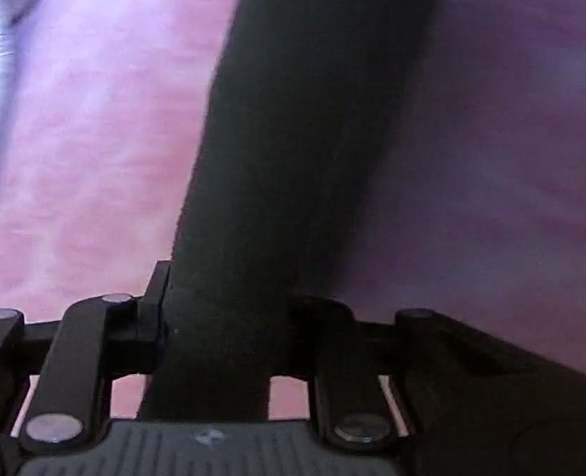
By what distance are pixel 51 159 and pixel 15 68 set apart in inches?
14.11

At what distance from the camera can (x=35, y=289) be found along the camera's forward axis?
513 millimetres

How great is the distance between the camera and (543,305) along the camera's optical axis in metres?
0.203

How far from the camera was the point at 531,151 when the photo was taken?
220 millimetres

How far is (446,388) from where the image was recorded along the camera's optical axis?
0.074 metres

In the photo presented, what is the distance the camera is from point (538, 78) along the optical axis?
0.222 metres

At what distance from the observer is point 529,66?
226 mm

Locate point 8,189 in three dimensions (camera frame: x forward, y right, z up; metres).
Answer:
(0.649, -0.386, 0.057)

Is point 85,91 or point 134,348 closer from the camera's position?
point 134,348

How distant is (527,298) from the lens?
0.683 feet

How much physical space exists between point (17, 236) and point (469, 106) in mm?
541

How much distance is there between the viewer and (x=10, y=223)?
0.606 metres

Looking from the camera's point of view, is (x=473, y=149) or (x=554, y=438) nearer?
(x=554, y=438)

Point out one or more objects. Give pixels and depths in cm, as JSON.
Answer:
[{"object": "pink floral blanket", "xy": [106, 136], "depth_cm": 49.7}]

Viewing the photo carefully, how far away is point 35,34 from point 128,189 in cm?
54.9

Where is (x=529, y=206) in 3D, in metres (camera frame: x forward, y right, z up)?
(0.216, 0.104, 0.010)

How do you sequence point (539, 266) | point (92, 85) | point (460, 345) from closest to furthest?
point (460, 345)
point (539, 266)
point (92, 85)

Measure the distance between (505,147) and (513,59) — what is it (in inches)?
1.76
